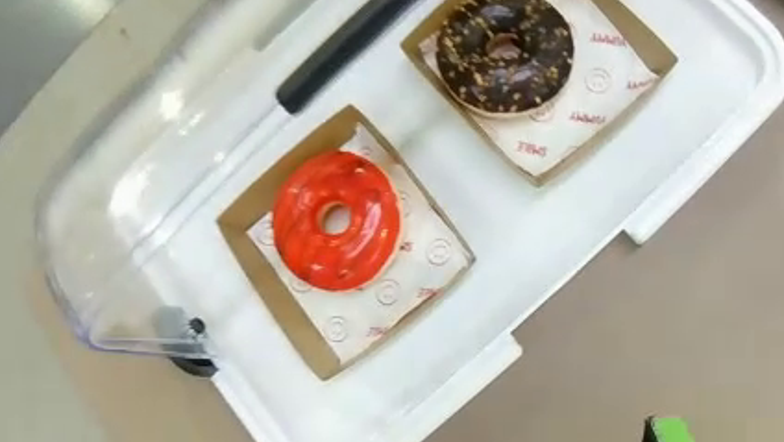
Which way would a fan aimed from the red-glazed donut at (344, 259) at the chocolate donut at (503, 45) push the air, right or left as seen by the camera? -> right
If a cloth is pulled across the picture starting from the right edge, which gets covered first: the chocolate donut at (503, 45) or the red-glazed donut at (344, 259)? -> the chocolate donut
